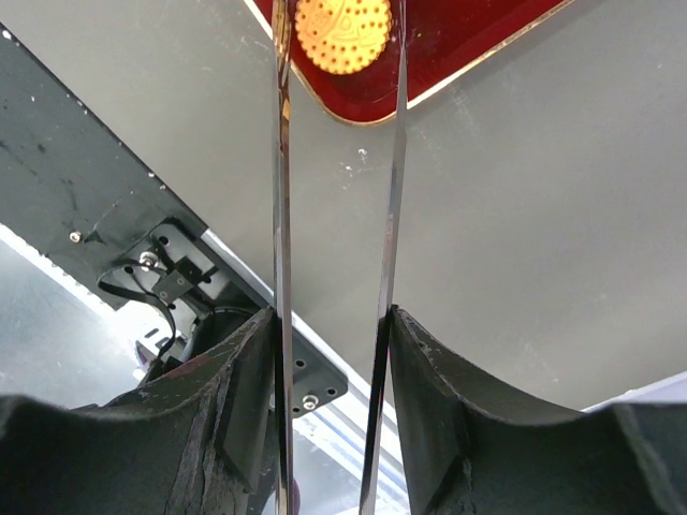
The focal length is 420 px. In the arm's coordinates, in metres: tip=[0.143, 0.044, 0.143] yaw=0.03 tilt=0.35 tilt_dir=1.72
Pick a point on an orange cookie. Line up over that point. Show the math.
Orange cookie: at (341, 32)
Going straight down, the gripper lands at: (345, 183)
Gap right in the image ~ -0.002 m
Gap up in the image ~ 0.086 m
Image right, in the arm's axes = (cos(yaw), sin(yaw)) = (cos(0.03), sin(0.03)) = (1.000, 0.030)
Image up, in the arm's axes = (-sin(yaw), cos(yaw)) = (-0.030, 1.000)
Move = gap right * image right + gap up * image up = -0.002 * (1.000, 0.030) + 0.086 * (-0.030, 1.000) = (-0.005, 0.086) m
Goal = tip + move = (0.143, 0.044) + (-0.005, 0.086) = (0.138, 0.130) m
Length of the move = sqrt((-0.005)**2 + 0.086**2) = 0.086 m
Lined up before the move (within 0.02 m)? 0.086 >= 0.02, so no
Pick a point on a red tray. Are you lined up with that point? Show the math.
Red tray: at (454, 34)
Going straight down, the gripper lands at: (345, 183)
Gap right in the image ~ 0.056 m
Gap up in the image ~ 0.085 m
Image right, in the arm's axes = (cos(yaw), sin(yaw)) = (cos(0.03), sin(0.03)) = (1.000, 0.030)
Image up, in the arm's axes = (-sin(yaw), cos(yaw)) = (-0.030, 1.000)
Move = gap right * image right + gap up * image up = 0.056 * (1.000, 0.030) + 0.085 * (-0.030, 1.000) = (0.053, 0.087) m
Goal = tip + move = (0.143, 0.044) + (0.053, 0.087) = (0.196, 0.131) m
Length of the move = sqrt(0.053**2 + 0.087**2) = 0.102 m
Lined up (within 0.02 m)? 0.102 >= 0.02, so no
